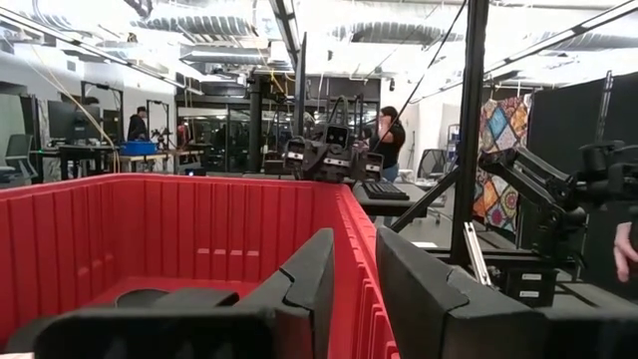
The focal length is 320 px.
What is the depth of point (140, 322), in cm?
3.5
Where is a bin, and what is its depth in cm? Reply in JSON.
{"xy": [110, 234], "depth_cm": 57.8}
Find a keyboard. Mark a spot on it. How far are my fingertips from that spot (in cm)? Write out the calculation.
Where the fingertips would meet: at (351, 239), depth ≈ 11.0 cm
Keyboard: at (380, 190), depth ≈ 139.3 cm
Ahead = object depth - fingertip depth = 139.3 - 11.0 = 128.3 cm
Right of the fingertips ≈ 24.3 cm
Down from the fingertips ≈ 1.4 cm
Distance = √(ahead² + right² + down²) = √(128.3² + 24.3² + 1.4²) = 130.6 cm
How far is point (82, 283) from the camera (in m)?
0.514
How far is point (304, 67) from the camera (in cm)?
132.0
